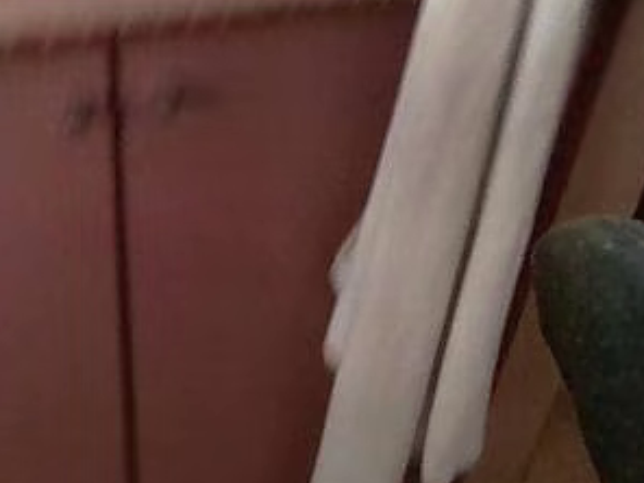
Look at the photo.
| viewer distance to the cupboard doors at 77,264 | 60.1 centimetres |
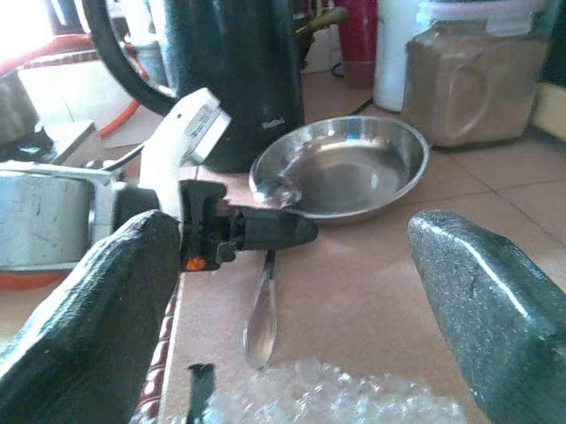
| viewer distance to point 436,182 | 34.9 centimetres |
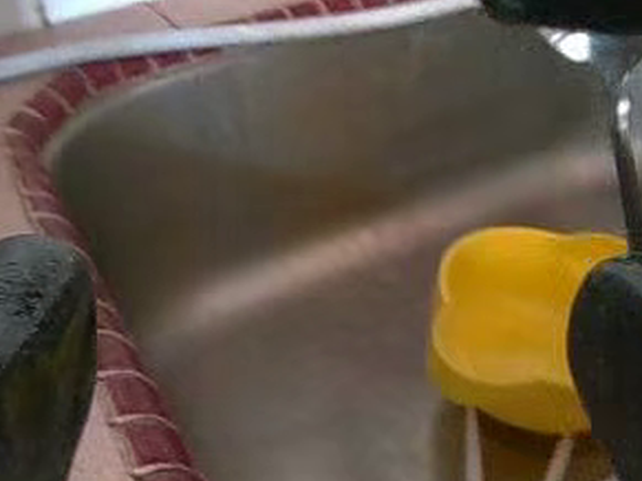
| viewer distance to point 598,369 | 10.2 centimetres |
